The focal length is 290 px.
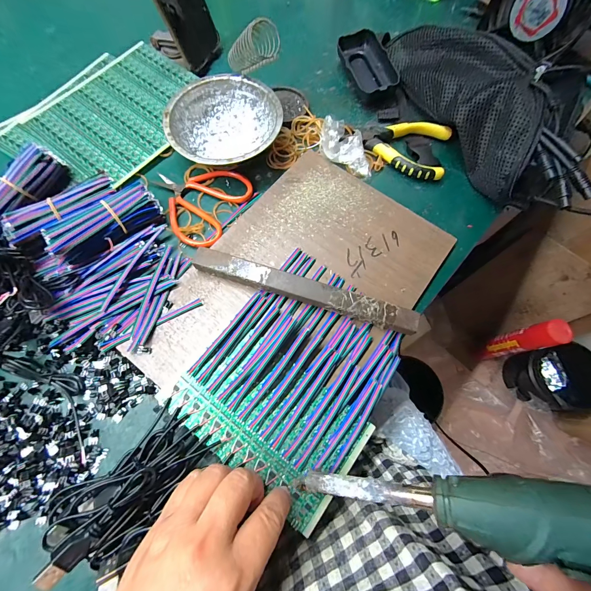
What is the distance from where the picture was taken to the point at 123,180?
32.3cm

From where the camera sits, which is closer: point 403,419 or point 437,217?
point 437,217

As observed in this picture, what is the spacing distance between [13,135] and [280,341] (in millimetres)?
410

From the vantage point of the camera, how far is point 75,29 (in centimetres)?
41.6

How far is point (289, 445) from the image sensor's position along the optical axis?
240 millimetres

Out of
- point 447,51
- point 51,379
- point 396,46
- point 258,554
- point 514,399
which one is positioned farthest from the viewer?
point 514,399

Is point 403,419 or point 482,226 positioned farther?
point 403,419

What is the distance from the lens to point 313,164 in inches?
13.31

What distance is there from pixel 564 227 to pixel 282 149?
2.262 feet

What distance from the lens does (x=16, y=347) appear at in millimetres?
266

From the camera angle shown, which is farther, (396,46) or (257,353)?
(396,46)

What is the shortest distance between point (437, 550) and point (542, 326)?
0.754 meters

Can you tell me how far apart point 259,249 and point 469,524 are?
26.3cm

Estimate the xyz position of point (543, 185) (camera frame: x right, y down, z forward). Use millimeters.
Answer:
(256, -114, 296)

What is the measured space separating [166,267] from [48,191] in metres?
0.162

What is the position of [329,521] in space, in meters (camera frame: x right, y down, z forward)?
(0.030, 0.201, 0.254)

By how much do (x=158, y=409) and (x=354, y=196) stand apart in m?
0.290

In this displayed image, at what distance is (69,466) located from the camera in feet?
0.768

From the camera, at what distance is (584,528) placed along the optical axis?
0.477 ft

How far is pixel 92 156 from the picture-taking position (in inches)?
13.17

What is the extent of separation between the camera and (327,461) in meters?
0.236

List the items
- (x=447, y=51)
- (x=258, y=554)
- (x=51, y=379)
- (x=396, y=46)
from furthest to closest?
(x=396, y=46), (x=447, y=51), (x=51, y=379), (x=258, y=554)

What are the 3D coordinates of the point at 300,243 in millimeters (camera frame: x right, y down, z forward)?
(6, -55, 303)
